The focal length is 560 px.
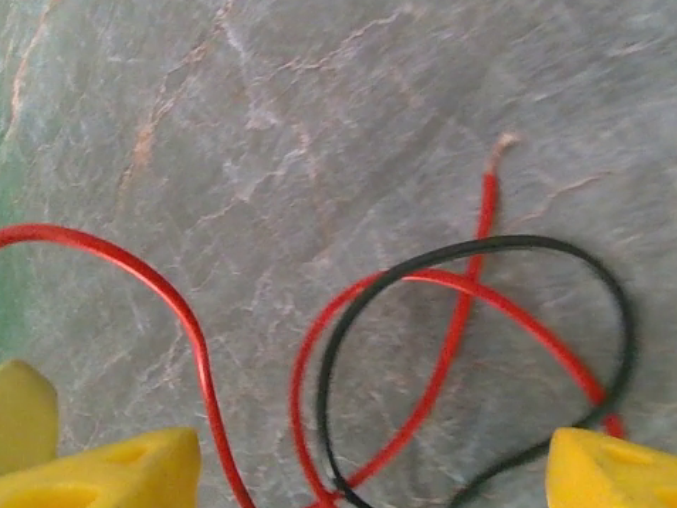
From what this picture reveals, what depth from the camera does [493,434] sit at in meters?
0.137

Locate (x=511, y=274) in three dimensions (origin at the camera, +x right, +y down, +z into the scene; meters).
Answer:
(0.042, 0.005, 0.133)

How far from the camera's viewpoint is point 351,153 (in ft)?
0.529

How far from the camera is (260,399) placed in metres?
0.188

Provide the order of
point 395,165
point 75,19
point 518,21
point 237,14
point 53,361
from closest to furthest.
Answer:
point 518,21
point 395,165
point 237,14
point 75,19
point 53,361

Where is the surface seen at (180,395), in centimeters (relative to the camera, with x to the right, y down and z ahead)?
(-5.9, 5.3, 21.4)

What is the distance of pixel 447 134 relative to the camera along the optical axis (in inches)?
5.60

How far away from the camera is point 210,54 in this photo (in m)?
0.197

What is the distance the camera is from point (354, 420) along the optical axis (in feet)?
0.538

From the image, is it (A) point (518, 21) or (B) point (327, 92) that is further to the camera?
(B) point (327, 92)

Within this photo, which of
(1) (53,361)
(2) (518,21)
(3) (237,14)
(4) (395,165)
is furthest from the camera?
(1) (53,361)

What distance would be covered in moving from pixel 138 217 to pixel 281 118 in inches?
3.31

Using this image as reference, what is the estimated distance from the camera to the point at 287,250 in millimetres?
178

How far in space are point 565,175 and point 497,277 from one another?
2.9 centimetres

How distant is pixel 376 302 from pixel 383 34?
2.96 inches

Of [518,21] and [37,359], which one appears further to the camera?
[37,359]

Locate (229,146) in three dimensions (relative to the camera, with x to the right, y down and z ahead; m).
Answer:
(-0.037, -0.037, 0.193)

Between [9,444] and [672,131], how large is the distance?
0.151 metres

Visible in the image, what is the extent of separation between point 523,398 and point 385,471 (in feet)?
0.159

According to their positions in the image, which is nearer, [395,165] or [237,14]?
[395,165]

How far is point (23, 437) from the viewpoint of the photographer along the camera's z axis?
121 mm

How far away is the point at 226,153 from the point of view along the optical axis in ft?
0.635

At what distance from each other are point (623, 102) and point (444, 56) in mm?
47
